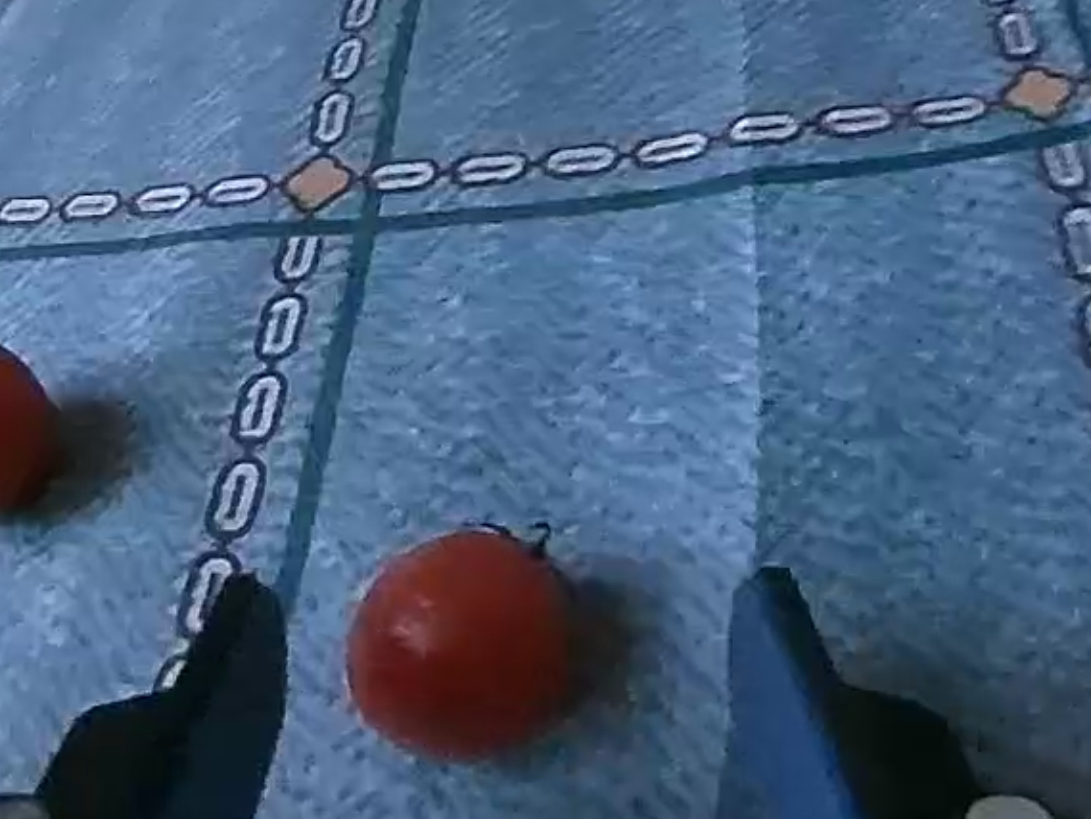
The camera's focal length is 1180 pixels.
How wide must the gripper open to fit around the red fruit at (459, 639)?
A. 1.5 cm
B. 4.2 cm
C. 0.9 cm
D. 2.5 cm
D.
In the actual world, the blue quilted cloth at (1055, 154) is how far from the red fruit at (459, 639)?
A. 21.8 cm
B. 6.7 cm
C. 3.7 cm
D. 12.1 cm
D.
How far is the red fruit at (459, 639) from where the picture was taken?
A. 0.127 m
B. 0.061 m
A.
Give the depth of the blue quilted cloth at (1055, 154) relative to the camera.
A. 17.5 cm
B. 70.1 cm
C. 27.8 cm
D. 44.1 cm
A.
